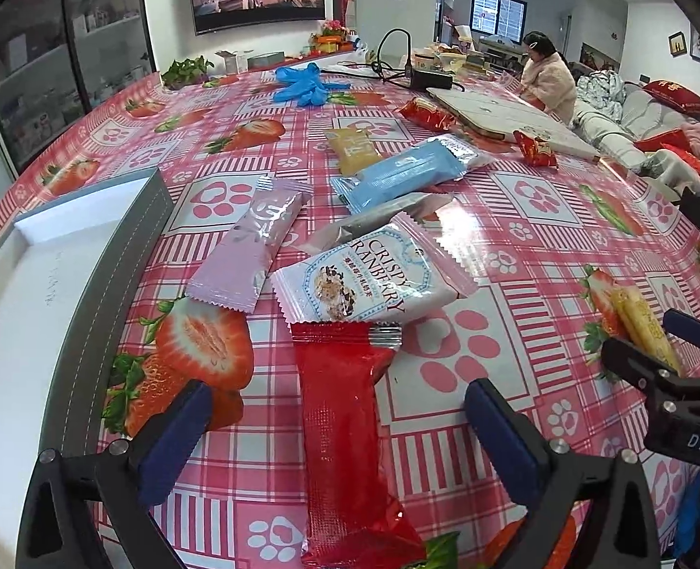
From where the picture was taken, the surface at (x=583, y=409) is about 4.0 in away.
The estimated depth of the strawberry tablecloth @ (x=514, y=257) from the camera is 6.3 in.
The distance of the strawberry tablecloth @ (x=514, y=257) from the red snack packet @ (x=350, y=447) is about 5.6 in.
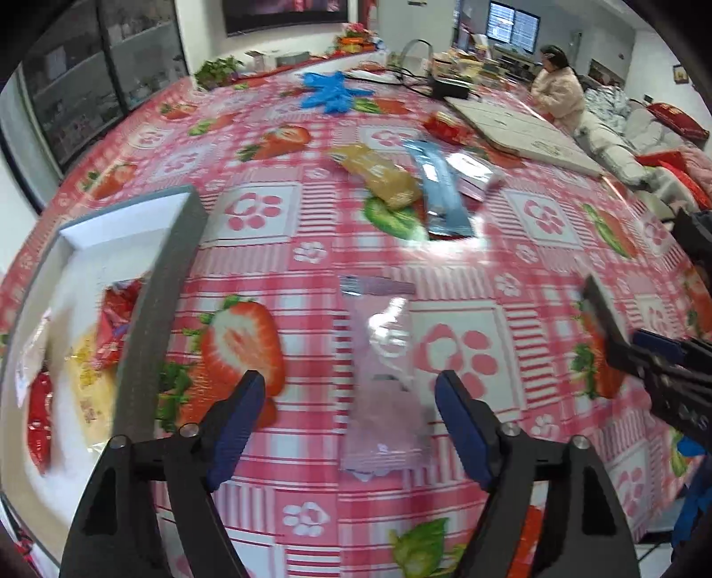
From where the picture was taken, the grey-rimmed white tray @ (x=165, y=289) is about 5.1 in away.
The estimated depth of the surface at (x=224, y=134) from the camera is 11.0 in.
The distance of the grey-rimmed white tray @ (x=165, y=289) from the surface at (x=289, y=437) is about 4.1 in.
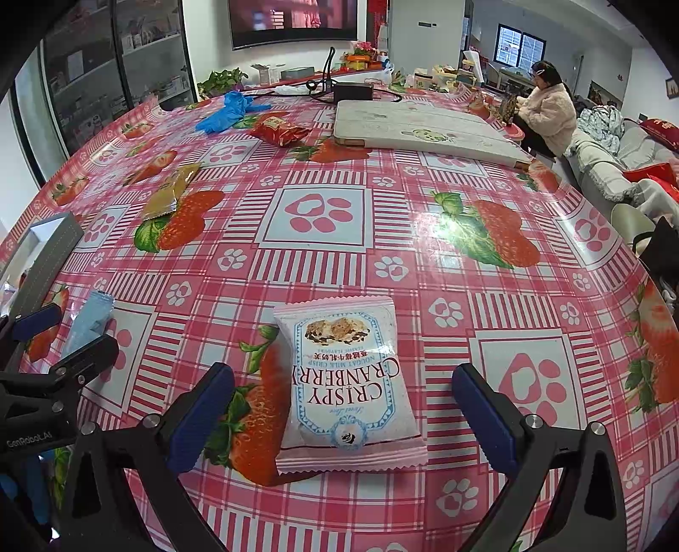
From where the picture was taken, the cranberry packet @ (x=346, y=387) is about 3.6 in away.
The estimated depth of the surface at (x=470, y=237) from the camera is 6.4 in.
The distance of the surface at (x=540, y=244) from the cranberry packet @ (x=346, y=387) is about 7.2 in.
